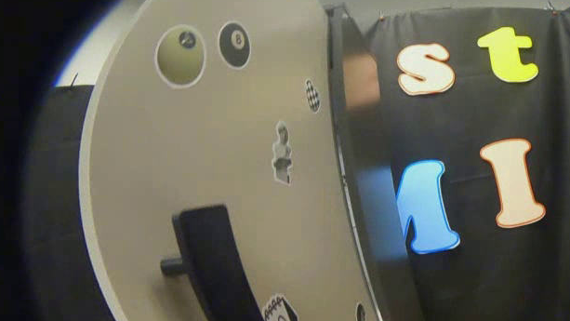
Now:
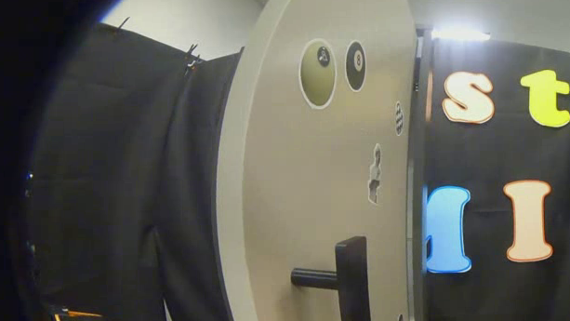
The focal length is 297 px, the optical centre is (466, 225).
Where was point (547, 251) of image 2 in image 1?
[539, 212]
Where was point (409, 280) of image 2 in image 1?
[362, 263]
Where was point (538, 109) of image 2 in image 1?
[502, 67]
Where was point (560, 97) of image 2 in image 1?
[523, 51]
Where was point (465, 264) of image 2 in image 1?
[453, 239]
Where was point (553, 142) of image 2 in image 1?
[525, 98]
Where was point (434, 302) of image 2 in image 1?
[425, 285]
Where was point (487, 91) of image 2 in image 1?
[444, 59]
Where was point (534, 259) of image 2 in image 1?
[526, 222]
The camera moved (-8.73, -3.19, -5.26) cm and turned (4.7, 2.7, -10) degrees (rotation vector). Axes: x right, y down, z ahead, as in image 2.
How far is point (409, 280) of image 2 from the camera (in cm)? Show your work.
Same point in image 1: (362, 263)
Lens distortion: too large to triangulate
Estimated depth ≈ 42.4 cm
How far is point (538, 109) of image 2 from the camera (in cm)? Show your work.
Same point in image 1: (502, 67)
Lens distortion: too large to triangulate
Estimated depth ≈ 98.1 cm
